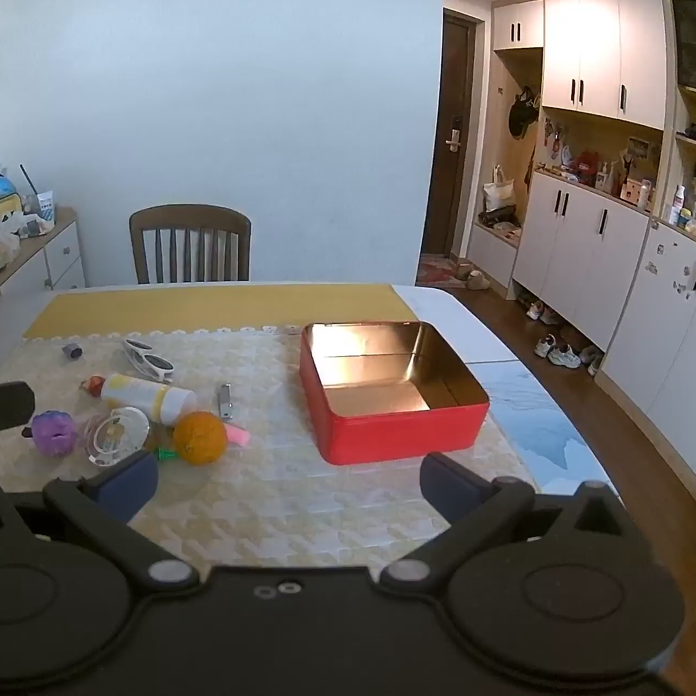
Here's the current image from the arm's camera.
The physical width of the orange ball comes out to 5.1 centimeters.
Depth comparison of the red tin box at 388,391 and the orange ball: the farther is the red tin box.
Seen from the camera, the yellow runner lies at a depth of 64.9 centimeters.
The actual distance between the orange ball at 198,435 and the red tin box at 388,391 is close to 26.5 centimeters.
